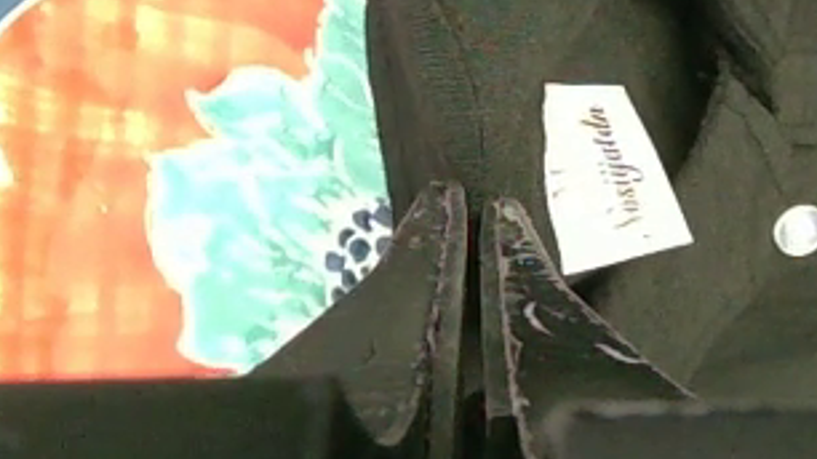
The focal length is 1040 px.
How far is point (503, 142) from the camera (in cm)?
14.6
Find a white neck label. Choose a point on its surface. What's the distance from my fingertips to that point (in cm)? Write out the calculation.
Where the fingertips would meet: pixel (484, 230), depth ≈ 14.9 cm
White neck label: pixel (615, 174), depth ≈ 16.4 cm
Ahead = object depth - fingertip depth = 16.4 - 14.9 = 1.5 cm
Right of the fingertips ≈ 2.0 cm
Down from the fingertips ≈ -0.7 cm
Straight-line distance = sqrt(ahead^2 + right^2 + down^2) = sqrt(1.5^2 + 2.0^2 + (-0.7)^2) = 2.6 cm
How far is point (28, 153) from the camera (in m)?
0.345
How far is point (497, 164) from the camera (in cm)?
14.6
